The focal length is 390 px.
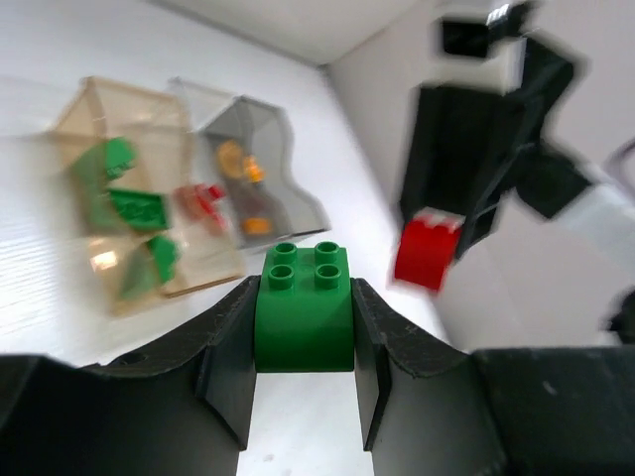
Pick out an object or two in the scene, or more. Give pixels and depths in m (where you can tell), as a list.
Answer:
- dark grey box [273,144]: 0.474 m
- amber box [89,109]: 0.267 m
- green brick [303,327]: 0.122 m
- clear box [193,105]

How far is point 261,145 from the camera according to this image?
0.483 metres

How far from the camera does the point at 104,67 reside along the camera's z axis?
13.97 inches

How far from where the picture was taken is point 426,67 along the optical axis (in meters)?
0.805

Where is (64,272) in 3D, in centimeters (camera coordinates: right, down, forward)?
(-17.4, 2.0, 26.2)

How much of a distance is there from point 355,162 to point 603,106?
45.2 cm

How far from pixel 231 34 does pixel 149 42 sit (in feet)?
0.624

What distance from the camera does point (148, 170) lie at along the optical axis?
0.349m

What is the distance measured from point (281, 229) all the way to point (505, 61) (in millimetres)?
237

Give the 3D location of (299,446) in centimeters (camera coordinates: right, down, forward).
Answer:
(-2.1, 20.0, 37.9)

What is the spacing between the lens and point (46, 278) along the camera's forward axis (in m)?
0.251

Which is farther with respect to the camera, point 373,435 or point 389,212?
point 389,212

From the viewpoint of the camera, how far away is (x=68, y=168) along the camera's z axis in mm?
291

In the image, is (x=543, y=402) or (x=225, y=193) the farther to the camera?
(x=225, y=193)

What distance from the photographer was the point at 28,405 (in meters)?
0.036

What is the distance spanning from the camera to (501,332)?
33.87 inches

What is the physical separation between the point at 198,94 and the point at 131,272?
0.189m

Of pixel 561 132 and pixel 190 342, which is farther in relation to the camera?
pixel 561 132
